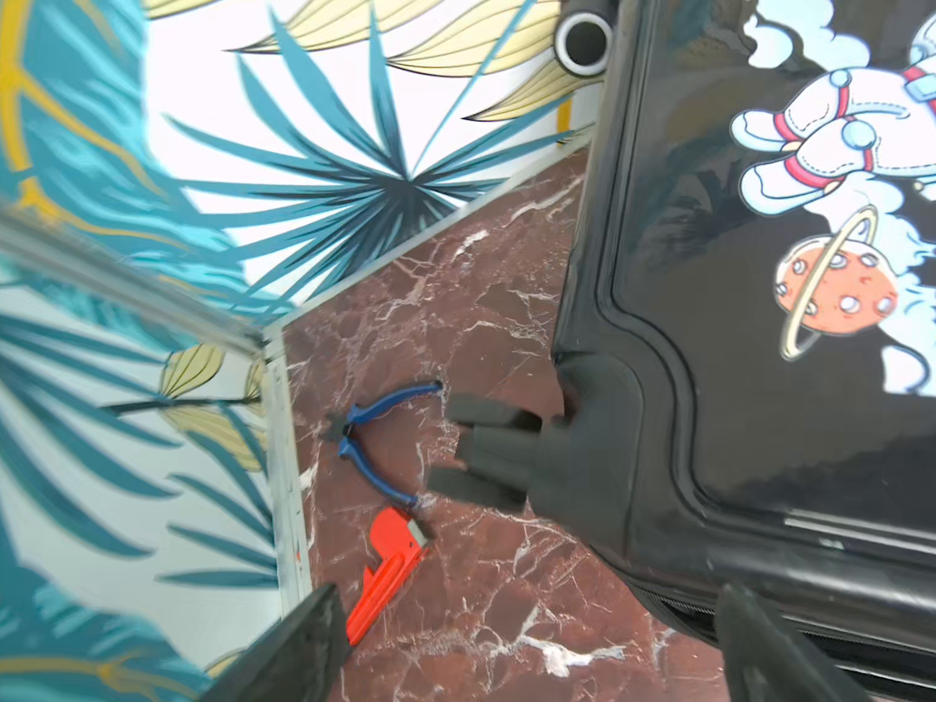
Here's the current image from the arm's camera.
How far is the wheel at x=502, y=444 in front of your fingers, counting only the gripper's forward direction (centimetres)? 9.0
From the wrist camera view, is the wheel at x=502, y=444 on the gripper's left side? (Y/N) Y
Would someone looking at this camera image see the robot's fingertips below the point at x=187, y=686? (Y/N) N
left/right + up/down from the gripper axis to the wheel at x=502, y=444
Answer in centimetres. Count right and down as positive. (-1.2, 2.8)
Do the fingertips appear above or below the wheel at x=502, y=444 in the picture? below
